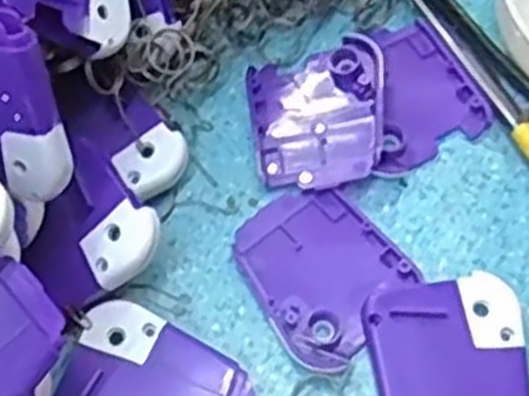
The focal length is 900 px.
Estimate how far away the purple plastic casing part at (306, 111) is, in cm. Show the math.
Opposite edges: (347, 35), (347, 183)
Physical span ≈ 5.7 cm
Span in the image = 183 - 35 = 148 px
Depth = focal length × physical span / span in the image = 900 × 5.7 / 148 = 34.7 cm
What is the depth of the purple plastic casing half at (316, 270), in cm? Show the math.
Opposite edges: (243, 223), (364, 344)
Physical span ≈ 6.1 cm
Span in the image = √((364 - 243)² + (344 - 223)²) = 171 px
Depth = focal length × physical span / span in the image = 900 × 6.1 / 171 = 32.1 cm
